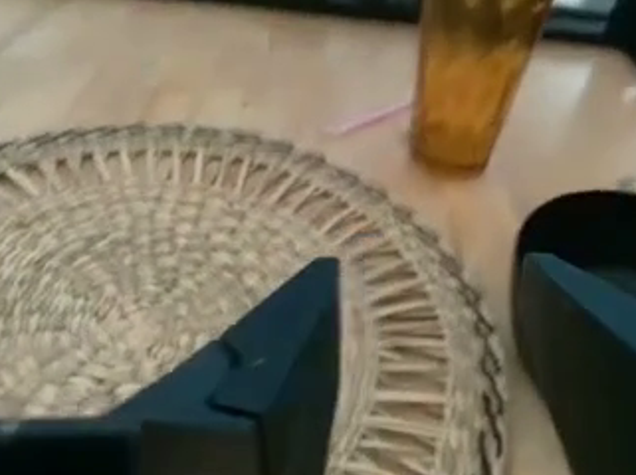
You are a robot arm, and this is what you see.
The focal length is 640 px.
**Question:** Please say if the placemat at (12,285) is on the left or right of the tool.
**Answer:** left

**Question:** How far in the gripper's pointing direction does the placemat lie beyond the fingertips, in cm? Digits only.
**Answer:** 19.7

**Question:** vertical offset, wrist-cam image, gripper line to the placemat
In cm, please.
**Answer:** down 11.9

